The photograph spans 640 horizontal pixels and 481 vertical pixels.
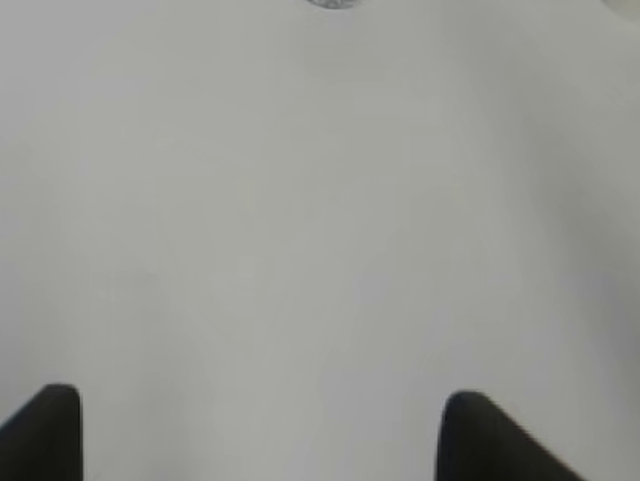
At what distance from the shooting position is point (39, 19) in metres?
0.499

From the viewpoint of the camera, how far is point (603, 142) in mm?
525

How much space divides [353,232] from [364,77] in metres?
0.139

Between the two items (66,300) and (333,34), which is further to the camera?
(333,34)

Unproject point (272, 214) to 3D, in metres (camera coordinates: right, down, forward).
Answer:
(-0.027, -0.015, 0.433)

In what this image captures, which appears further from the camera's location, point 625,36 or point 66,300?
point 625,36

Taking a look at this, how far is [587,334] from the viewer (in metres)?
0.423

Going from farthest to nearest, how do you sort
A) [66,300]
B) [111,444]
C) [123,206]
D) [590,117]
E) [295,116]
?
1. [590,117]
2. [295,116]
3. [123,206]
4. [66,300]
5. [111,444]

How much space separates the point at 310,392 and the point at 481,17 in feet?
1.163

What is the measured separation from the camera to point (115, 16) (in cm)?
51.5

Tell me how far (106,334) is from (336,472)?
0.420ft

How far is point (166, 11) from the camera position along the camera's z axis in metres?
0.529

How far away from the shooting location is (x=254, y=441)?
0.348m

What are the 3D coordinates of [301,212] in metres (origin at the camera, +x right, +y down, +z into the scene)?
(-0.011, -0.016, 0.437)

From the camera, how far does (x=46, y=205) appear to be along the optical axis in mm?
407

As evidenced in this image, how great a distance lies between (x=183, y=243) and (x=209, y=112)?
0.106m

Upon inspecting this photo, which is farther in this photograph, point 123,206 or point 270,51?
point 270,51

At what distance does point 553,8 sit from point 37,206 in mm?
432

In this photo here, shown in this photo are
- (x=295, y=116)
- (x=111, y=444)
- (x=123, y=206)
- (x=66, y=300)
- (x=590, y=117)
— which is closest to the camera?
(x=111, y=444)

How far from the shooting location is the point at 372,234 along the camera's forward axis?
43.8cm

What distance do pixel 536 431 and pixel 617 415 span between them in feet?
0.150

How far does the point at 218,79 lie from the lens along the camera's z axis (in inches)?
19.50

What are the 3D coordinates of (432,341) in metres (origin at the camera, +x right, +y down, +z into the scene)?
(0.058, 0.052, 0.400)
